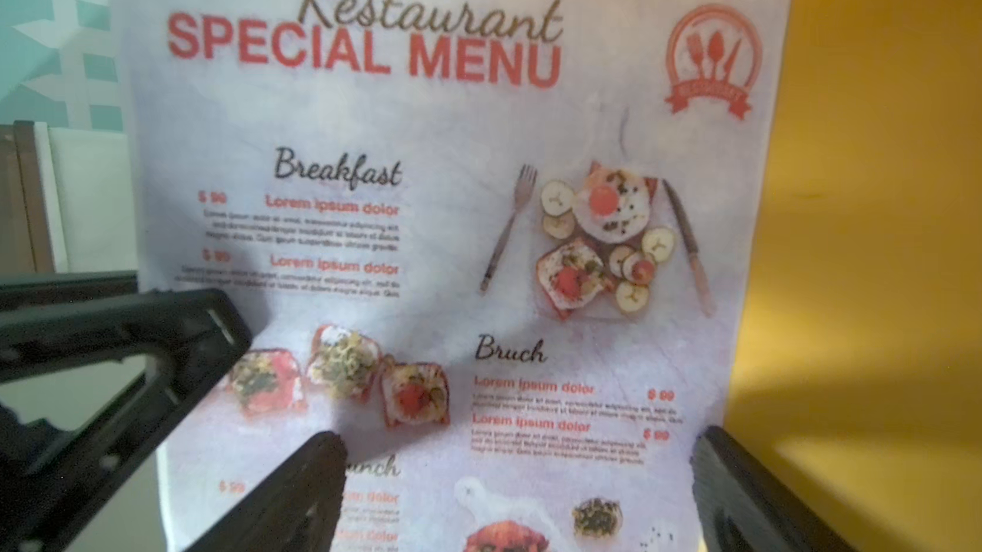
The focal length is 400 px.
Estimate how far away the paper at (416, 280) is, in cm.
9.5
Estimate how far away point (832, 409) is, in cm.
8.3
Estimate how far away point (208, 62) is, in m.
0.088
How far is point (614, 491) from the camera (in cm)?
10.0
